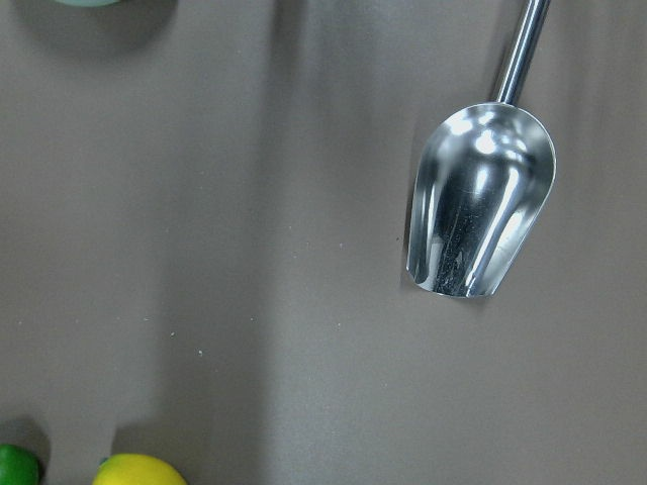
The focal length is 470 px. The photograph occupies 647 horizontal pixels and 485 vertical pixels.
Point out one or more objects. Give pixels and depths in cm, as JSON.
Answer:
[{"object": "metal scoop", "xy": [483, 212], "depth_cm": 34.8}]

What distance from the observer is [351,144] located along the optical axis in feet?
1.227

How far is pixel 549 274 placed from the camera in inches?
14.71

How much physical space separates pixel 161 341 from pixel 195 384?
0.146 feet

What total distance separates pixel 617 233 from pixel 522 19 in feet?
0.603

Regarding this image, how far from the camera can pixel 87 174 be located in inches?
14.72

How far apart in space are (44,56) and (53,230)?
141 mm

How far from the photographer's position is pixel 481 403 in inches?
14.71

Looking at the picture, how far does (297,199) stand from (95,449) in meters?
0.258

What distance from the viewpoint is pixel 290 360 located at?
1.227ft

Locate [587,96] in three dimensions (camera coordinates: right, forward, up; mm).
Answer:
(211, 374, 116)

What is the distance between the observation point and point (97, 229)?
374 millimetres

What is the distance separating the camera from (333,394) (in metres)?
0.374

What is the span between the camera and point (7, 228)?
1.227ft

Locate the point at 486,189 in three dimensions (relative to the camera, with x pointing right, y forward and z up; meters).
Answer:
(0.120, 0.347, 0.038)
